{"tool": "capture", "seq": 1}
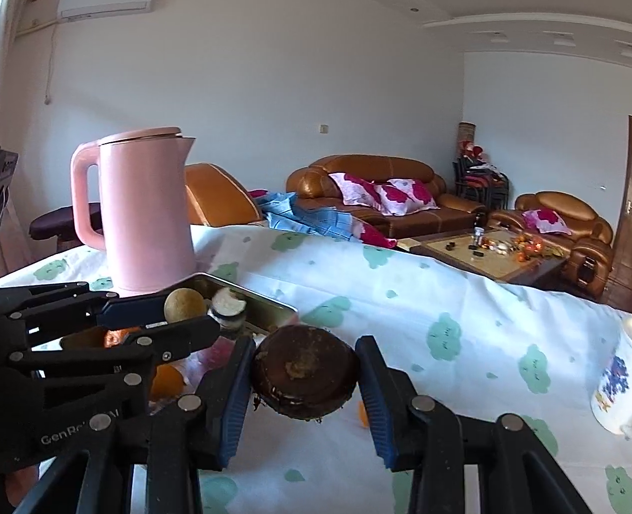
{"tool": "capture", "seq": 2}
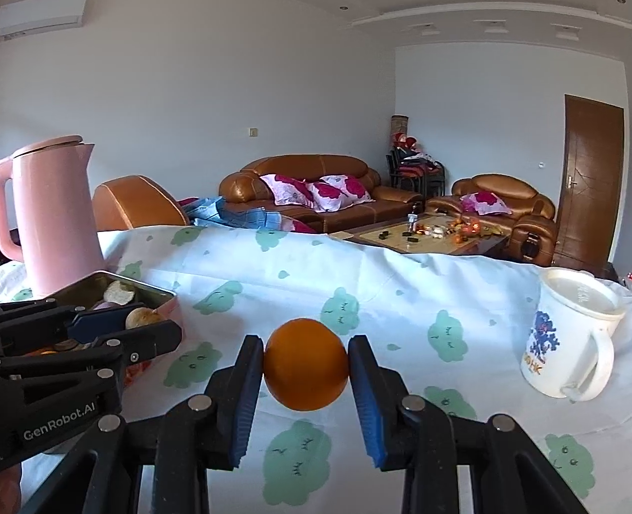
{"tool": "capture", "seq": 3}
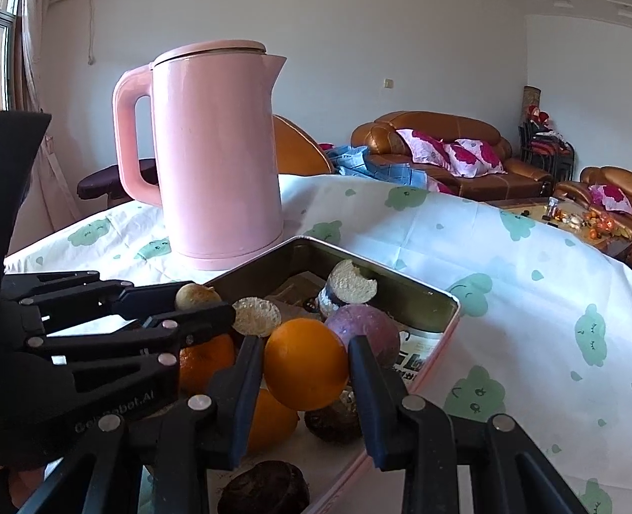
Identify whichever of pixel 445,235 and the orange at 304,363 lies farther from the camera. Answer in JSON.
{"estimate": "pixel 445,235"}

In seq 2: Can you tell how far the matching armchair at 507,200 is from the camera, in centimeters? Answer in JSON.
{"estimate_cm": 302}

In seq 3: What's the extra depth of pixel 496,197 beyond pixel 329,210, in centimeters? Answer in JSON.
{"estimate_cm": 184}

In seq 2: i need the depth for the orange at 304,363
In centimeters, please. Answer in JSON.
{"estimate_cm": 11}

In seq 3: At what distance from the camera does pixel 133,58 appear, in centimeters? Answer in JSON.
{"estimate_cm": 162}

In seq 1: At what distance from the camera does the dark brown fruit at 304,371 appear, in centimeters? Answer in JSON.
{"estimate_cm": 10}

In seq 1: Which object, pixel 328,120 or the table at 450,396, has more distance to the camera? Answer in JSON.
{"estimate": "pixel 328,120"}

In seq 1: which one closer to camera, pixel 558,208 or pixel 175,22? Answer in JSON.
{"estimate": "pixel 175,22"}

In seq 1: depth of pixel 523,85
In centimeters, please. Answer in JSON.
{"estimate_cm": 301}

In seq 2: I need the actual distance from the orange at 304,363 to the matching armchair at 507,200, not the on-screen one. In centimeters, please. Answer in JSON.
{"estimate_cm": 373}

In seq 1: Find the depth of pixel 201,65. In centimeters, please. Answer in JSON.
{"estimate_cm": 207}

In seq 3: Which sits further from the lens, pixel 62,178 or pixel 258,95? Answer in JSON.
{"estimate": "pixel 62,178"}

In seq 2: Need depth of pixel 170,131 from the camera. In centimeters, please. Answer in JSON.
{"estimate_cm": 226}

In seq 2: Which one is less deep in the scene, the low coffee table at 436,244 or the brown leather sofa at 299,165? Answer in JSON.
{"estimate": "low coffee table"}

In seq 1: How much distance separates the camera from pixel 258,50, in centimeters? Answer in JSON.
{"estimate_cm": 227}

